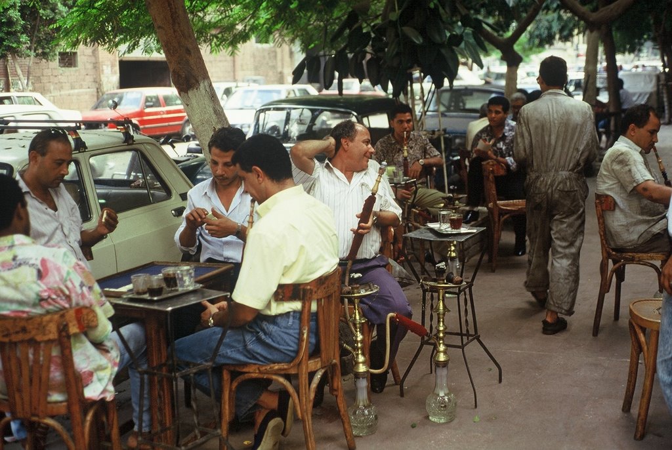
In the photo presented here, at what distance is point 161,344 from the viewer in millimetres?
3625

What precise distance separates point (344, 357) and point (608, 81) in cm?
1325

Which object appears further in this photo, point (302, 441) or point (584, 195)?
point (584, 195)

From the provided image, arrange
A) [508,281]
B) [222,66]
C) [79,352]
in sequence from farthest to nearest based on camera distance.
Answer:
[222,66]
[508,281]
[79,352]

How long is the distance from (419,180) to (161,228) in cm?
309

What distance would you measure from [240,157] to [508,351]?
2.65 meters

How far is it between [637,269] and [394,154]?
2.57m

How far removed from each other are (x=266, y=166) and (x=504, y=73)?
3747 cm

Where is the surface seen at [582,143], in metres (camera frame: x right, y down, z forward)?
(1.74, -0.57, 5.42)

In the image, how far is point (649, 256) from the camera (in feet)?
17.1

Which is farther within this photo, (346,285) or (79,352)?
(346,285)

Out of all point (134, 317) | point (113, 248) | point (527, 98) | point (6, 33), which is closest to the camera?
point (134, 317)

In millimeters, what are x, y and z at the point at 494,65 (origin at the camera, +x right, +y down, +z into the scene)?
(12370, -12421, 59875)

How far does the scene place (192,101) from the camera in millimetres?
6215

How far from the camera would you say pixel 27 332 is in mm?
2922

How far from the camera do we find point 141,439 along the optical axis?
3463 mm

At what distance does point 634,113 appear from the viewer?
5.10 m

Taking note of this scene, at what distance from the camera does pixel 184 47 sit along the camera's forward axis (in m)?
6.05

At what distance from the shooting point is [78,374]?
3.05 m

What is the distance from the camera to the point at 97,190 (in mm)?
5340

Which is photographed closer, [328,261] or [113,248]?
[328,261]

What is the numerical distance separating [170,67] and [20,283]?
3631mm

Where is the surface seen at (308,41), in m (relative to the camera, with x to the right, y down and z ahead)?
(-0.37, -2.42, 10.12)
